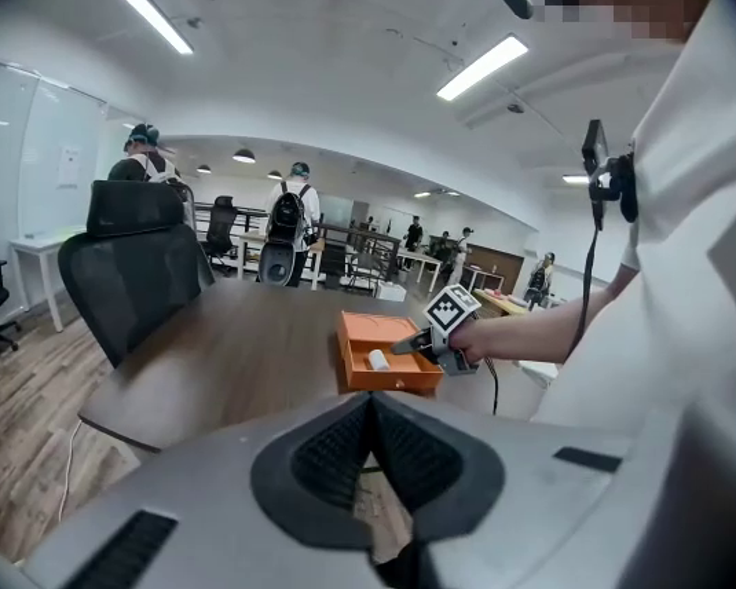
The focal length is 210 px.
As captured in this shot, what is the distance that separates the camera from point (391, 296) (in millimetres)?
3207

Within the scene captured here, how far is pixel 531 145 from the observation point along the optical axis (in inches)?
102.37

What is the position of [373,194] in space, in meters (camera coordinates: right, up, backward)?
(0.130, 2.214, -4.326)

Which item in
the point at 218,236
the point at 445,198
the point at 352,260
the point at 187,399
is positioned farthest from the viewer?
the point at 445,198

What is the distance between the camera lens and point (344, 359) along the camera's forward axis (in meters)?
0.527

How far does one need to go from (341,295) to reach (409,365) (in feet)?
1.725

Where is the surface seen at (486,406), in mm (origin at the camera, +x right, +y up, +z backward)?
(314, -298, -472)

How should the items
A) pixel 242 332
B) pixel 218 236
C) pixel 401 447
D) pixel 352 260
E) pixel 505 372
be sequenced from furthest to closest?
pixel 352 260
pixel 218 236
pixel 505 372
pixel 242 332
pixel 401 447

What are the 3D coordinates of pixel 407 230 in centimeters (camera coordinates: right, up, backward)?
(94.0, 150.1, -470.1)

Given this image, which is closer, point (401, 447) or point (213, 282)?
point (401, 447)

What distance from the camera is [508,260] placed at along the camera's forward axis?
189.63 inches

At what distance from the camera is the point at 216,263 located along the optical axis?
2.767m

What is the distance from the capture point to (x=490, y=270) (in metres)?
5.069

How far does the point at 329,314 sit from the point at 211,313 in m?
0.416

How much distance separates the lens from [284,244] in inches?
50.40

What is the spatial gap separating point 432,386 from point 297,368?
13.67 inches

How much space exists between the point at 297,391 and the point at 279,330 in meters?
0.244

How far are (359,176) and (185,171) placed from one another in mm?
4171

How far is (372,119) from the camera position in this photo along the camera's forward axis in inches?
101.90

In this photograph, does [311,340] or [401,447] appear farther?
[311,340]

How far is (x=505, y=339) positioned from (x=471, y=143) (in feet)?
13.722

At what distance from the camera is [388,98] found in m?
2.467

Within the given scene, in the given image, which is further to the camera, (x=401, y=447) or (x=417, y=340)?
(x=417, y=340)
